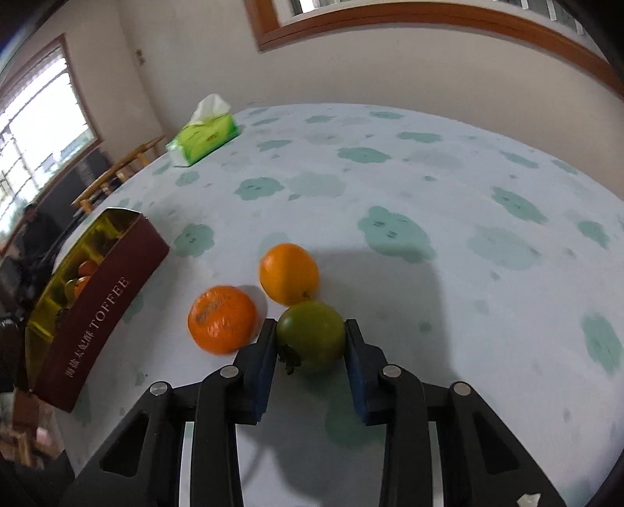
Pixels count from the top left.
> What distance separates the surface at (308, 447) from the camera? Answer in a sentence.
I'd say 9.3cm.
> Where in the image can you see a wooden chair? Not visible? Then just say 'not visible'.
(117, 172)
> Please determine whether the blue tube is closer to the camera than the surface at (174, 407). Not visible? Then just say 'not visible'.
not visible
> What's the depth of the surface at (493, 268) in this frame? Tell me briefly.
Maybe 13.1cm.
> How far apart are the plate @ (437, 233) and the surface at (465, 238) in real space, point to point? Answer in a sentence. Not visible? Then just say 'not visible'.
not visible
